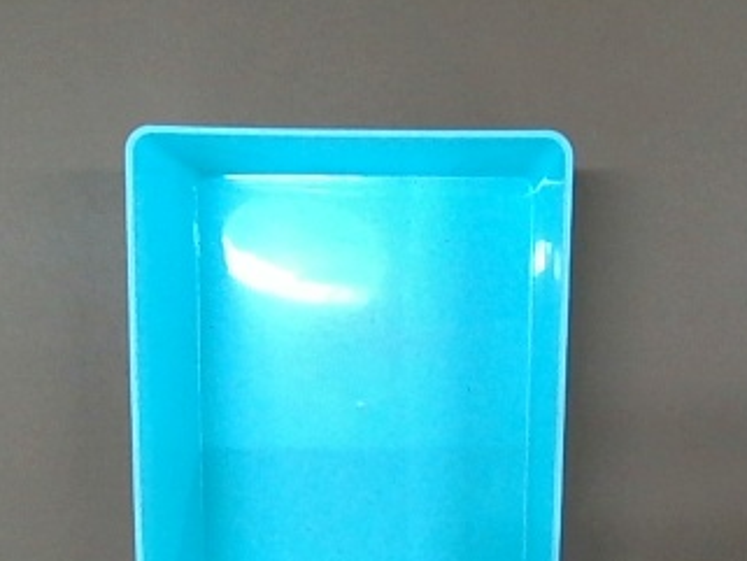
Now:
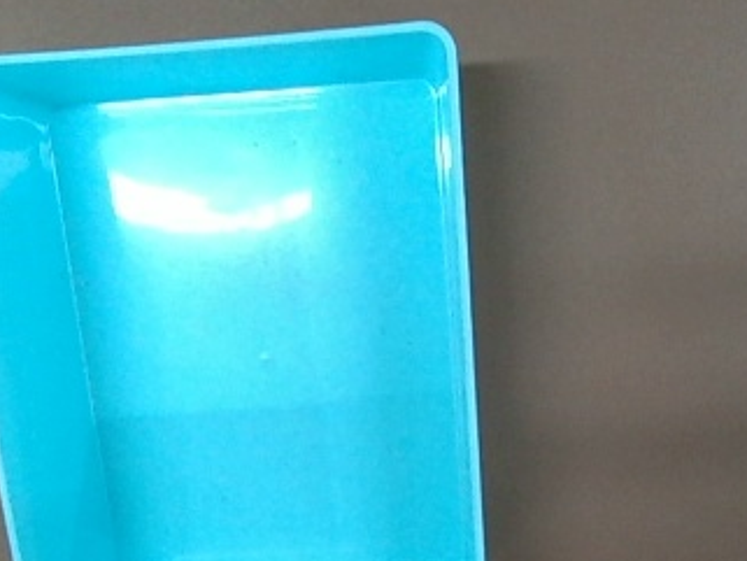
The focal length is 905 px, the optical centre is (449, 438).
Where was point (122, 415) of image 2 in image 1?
[227, 446]
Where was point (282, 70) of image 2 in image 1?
[414, 161]
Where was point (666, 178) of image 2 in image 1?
[726, 278]
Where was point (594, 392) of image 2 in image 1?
[650, 458]
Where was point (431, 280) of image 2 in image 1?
[516, 349]
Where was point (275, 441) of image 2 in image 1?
[363, 480]
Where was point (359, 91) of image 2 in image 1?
[469, 184]
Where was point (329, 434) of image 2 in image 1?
[412, 478]
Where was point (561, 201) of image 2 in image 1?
[635, 290]
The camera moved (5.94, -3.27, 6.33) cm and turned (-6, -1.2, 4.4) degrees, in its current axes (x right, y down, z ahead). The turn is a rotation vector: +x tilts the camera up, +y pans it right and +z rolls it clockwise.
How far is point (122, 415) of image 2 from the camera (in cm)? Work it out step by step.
Match in image 1: (227, 446)
Lens distortion: small
Corrected for the turn = (227, 446) rotated by (6, 1.2, -4.4) degrees = (244, 368)
Parallax in x = 244 - 122 = 122 px
Pixels from centre = 244 - 449 = -205 px
Depth = (focal length × move right - pixels from centre × move ahead) / parallax = (905 × 5.94 - (-205) × 6.33) / 122 = (5375.7 - (-1297.65)) / 122 = 6673.35 / 122 = 54.7 cm
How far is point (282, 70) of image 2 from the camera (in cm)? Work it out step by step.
Match in image 1: (414, 161)
Lens distortion: small
Corrected for the turn = (414, 161) rotated by (6, 1.2, -4.4) degrees = (406, 57)
Parallax in x = 406 - 282 = 124 px
Pixels from centre = 406 - 449 = -43 px
Depth = (focal length × move right - pixels from centre × move ahead) / parallax = (905 × 5.94 - (-43) × 6.33) / 124 = (5375.7 - (-272.19)) / 124 = 5647.89 / 124 = 45.5 cm
